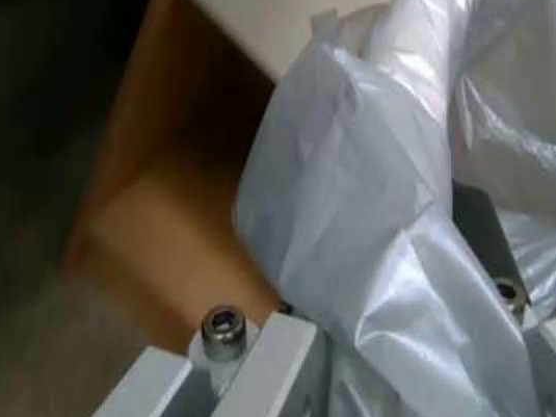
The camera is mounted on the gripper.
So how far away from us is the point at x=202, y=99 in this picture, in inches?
24.9 inches
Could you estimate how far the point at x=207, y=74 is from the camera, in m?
0.589 meters
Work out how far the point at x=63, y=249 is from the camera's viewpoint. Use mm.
536 millimeters
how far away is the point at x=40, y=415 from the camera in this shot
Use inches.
18.0 inches
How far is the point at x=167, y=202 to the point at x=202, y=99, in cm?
12.0 centimeters
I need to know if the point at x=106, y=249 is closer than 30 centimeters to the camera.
No
